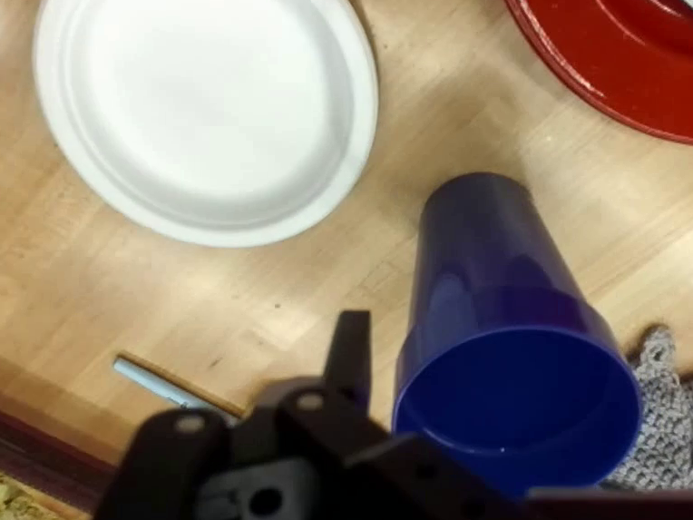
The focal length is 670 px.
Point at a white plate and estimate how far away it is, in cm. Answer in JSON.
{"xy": [207, 81], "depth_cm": 31.1}
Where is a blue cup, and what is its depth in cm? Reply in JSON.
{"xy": [518, 389], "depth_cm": 25.9}
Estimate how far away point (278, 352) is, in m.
0.406
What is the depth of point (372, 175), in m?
0.346
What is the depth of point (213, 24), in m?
0.298
